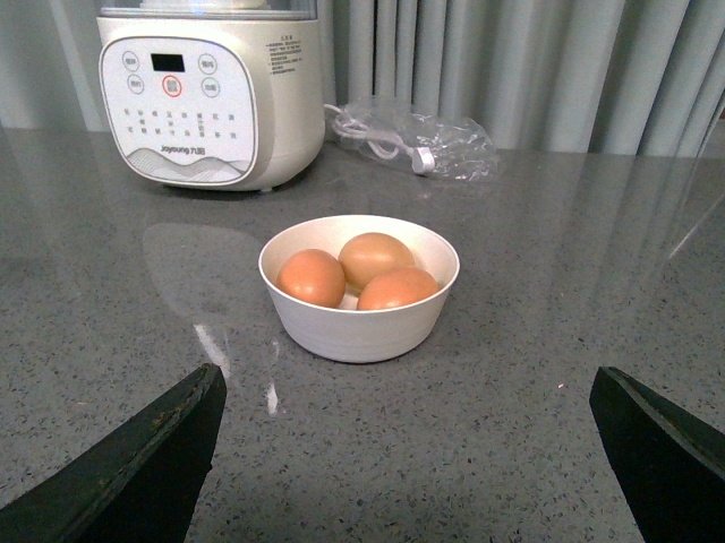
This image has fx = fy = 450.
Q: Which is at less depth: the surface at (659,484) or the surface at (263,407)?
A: The surface at (659,484).
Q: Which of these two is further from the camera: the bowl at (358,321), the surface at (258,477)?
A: The bowl at (358,321).
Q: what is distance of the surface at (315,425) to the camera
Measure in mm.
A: Roughly 220 millimeters.
